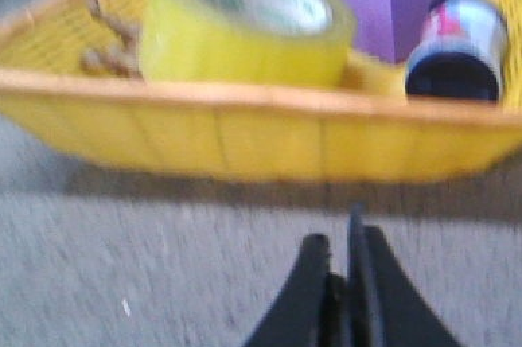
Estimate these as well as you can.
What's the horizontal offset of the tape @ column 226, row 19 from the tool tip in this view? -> left by 5.4 cm
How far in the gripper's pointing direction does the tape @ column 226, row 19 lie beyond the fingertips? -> 20.9 cm
